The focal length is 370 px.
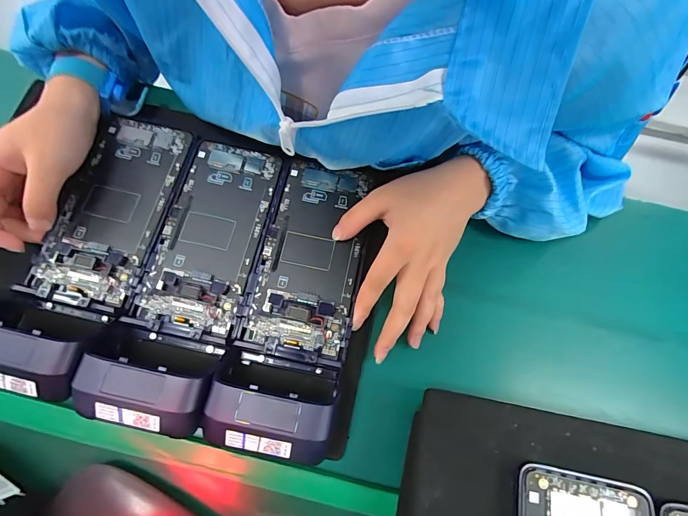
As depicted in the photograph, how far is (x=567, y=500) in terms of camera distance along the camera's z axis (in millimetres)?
218

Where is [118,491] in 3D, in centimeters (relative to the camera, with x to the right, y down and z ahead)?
(-14.2, 14.7, 23.3)

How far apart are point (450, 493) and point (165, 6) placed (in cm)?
34.0

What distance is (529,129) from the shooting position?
18.4 cm

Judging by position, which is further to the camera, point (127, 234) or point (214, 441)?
point (127, 234)

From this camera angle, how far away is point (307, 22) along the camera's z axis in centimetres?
21.0

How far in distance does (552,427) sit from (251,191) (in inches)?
10.94

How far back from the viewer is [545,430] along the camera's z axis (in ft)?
0.791

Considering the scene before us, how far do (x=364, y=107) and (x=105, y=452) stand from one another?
0.896 feet

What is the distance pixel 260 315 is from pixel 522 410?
0.192 metres

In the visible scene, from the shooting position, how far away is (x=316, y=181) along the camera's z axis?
30.8 centimetres

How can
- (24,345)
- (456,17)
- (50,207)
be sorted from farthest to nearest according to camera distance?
(50,207)
(24,345)
(456,17)

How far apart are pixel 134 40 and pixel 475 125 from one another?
0.310 metres

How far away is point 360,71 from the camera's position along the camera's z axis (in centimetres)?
19.9

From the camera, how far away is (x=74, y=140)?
27.8 cm

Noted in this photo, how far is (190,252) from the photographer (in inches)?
11.29

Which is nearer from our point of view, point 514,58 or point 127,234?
point 514,58

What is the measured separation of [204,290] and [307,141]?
0.133 m

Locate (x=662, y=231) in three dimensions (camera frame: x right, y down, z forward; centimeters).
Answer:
(61.3, -5.1, 71.1)

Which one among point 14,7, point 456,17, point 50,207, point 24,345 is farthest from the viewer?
point 14,7

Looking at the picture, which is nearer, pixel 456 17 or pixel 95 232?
pixel 456 17

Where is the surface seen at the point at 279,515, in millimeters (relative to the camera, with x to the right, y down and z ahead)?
(-43, 171, 245)

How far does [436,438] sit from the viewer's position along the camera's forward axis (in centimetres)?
23.4
